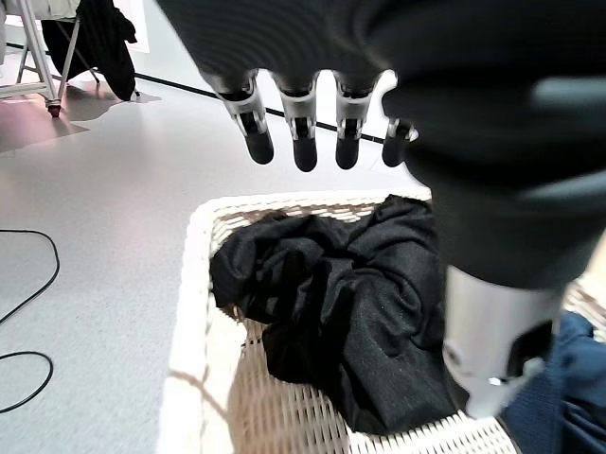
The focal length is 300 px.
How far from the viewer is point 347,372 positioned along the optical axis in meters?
0.22

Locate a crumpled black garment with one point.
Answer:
(350, 303)

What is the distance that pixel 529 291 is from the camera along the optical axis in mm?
61

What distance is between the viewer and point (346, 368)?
21.9 centimetres

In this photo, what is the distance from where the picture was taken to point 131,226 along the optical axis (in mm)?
1194

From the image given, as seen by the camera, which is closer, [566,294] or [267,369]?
[566,294]

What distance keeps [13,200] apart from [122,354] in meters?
0.93

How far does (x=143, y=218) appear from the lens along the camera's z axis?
124.0 centimetres

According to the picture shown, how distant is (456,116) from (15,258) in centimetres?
141.0

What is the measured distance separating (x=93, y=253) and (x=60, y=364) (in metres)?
0.42

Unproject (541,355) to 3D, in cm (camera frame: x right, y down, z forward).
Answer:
(5.6, 2.7, 7.2)

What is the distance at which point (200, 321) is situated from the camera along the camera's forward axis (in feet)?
0.74

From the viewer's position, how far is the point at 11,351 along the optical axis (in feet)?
2.61

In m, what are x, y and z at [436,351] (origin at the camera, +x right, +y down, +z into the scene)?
(0.098, 0.084, 0.232)

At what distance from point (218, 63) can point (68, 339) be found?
1059 millimetres

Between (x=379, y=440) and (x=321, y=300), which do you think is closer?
(x=379, y=440)

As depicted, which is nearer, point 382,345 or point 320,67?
point 320,67

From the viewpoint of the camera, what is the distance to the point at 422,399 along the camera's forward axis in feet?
0.67
